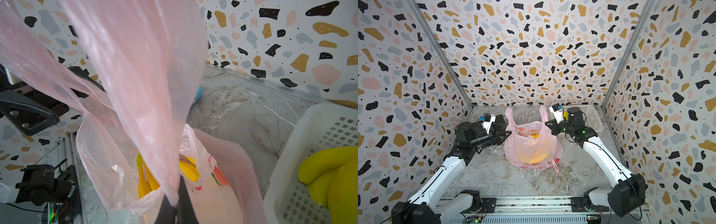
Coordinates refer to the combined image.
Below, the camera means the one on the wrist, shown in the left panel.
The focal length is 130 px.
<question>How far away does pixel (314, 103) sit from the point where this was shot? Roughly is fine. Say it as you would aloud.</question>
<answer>thirty-seven centimetres</answer>
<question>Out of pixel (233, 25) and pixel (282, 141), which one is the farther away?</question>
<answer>pixel (233, 25)</answer>
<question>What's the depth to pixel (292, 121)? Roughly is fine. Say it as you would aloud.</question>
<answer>thirty-six centimetres</answer>
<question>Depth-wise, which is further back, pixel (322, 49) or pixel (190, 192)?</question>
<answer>pixel (322, 49)</answer>
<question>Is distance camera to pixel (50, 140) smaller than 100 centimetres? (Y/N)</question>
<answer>Y</answer>
